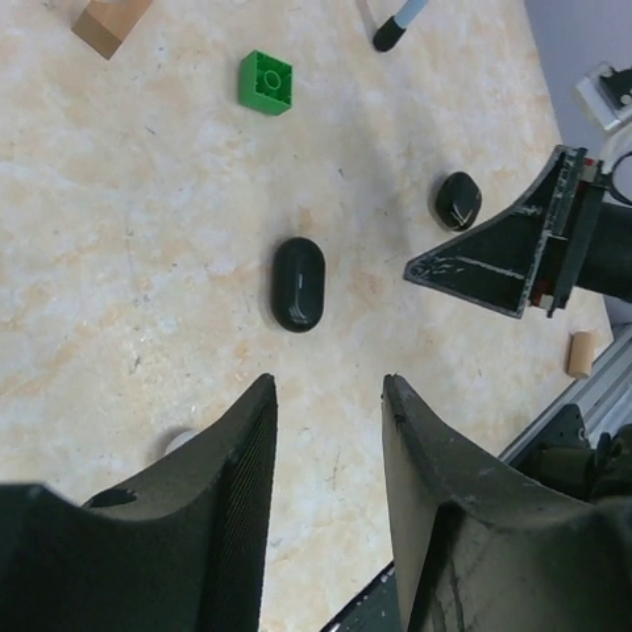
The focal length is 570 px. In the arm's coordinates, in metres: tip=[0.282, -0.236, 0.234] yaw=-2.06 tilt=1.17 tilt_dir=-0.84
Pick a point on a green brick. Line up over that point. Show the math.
Green brick: pixel (265, 71)
Going straight down, the gripper lands at: (84, 404)
Offset right in the image: about 0.096 m
Offset up in the image: about 0.231 m
Image right, in the arm's axes = (cos(yaw), sin(yaw)) = (cos(-2.06), sin(-2.06)) = (-0.470, -0.883)
Image up, in the arm's axes = (-sin(yaw), cos(yaw)) = (0.883, -0.470)
Move = offset right * image right + offset up * image up = 0.096 * (-0.470, -0.883) + 0.231 * (0.883, -0.470) = (0.159, -0.193) m
New position = tip + move = (0.282, -0.236) + (0.159, -0.193) = (0.441, -0.429) m
Length of the move = sqrt(0.159^2 + (-0.193)^2) = 0.250 m
Lined up already (within 0.02 m)? 0.250 >= 0.02, so no
